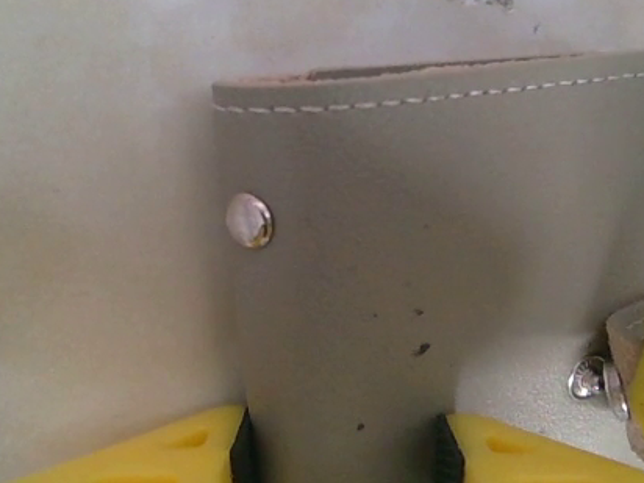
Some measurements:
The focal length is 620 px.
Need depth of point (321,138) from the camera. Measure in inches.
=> 2.6 in
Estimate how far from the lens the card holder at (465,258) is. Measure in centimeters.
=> 8.2 cm
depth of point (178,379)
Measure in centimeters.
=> 8.9 cm
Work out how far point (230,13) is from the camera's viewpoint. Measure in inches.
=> 3.0 in
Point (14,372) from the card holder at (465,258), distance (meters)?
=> 0.059 m
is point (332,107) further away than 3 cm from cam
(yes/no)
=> yes
